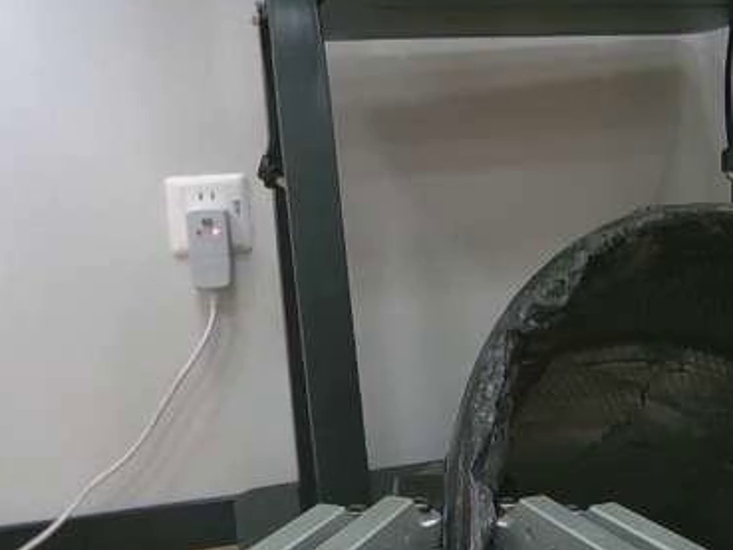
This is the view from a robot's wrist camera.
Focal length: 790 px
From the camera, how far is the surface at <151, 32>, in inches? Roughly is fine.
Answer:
33 inches.
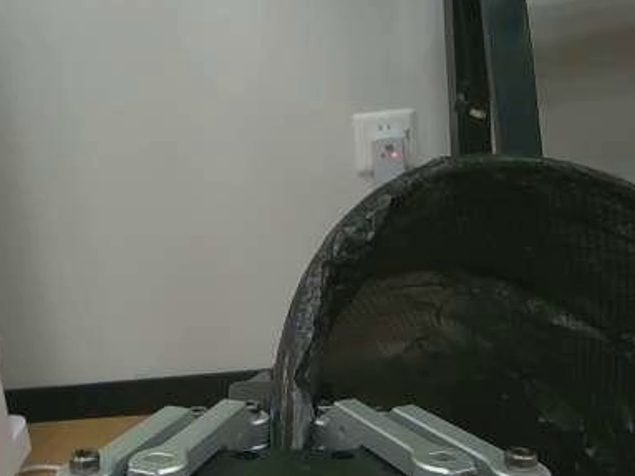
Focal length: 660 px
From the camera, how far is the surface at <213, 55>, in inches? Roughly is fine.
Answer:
36 inches.
